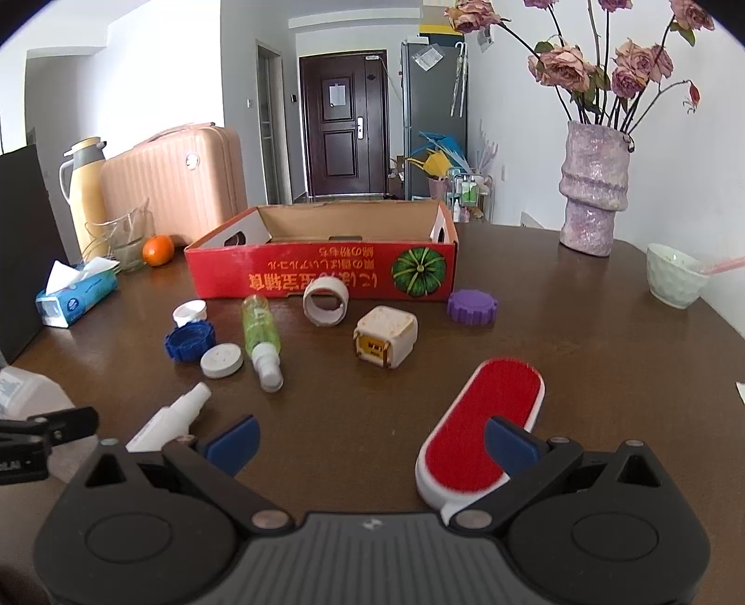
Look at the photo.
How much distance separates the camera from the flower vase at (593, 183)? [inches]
18.0 in.
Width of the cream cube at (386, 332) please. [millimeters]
51 mm.
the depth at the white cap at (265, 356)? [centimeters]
27.2 cm.
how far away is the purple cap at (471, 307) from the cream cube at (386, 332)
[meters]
0.113 m.
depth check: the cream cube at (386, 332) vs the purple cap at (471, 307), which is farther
The purple cap.
